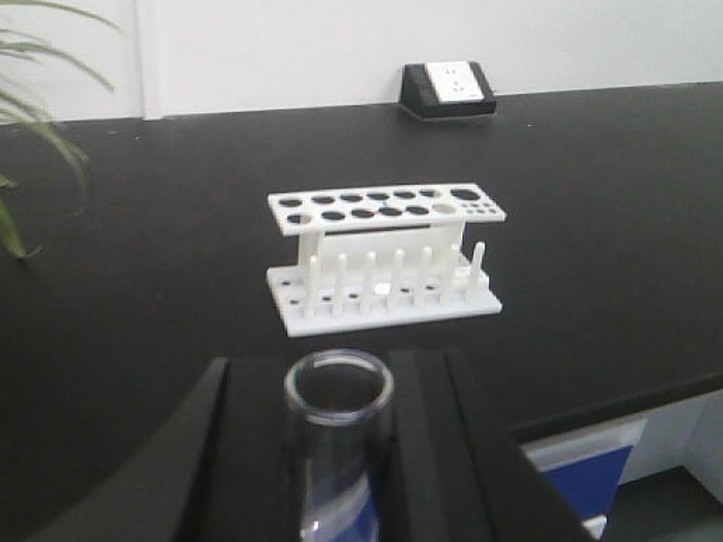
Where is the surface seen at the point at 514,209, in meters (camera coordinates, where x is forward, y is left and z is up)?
(0.892, -0.196, 0.079)

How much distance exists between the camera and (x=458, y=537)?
8.0cm

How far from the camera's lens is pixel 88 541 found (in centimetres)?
7.2

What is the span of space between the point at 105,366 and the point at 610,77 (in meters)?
1.183

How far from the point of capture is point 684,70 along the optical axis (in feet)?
4.806

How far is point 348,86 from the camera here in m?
1.163

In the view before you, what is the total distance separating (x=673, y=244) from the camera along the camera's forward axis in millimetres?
853

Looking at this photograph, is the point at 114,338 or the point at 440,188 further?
the point at 440,188

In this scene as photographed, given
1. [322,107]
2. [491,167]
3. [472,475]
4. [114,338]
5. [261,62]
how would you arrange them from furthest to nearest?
1. [322,107]
2. [261,62]
3. [491,167]
4. [114,338]
5. [472,475]

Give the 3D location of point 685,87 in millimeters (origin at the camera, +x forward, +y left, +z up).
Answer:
(1461, -675, 384)

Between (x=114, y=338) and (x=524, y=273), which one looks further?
(x=524, y=273)

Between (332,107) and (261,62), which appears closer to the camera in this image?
(261,62)

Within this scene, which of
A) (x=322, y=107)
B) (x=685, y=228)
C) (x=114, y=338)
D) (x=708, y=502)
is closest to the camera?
(x=114, y=338)

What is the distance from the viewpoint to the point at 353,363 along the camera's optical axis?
0.112 metres

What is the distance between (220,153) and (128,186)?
0.523 ft

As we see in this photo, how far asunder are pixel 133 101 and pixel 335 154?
323mm

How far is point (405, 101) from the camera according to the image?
119.8cm

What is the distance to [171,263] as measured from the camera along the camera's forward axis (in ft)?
2.312

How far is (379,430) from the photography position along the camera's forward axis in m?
0.102

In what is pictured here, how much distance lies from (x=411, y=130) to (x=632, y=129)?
0.399 m

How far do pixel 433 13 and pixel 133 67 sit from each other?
503 millimetres

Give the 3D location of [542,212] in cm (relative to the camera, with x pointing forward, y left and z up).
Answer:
(89.6, -23.3, 7.6)
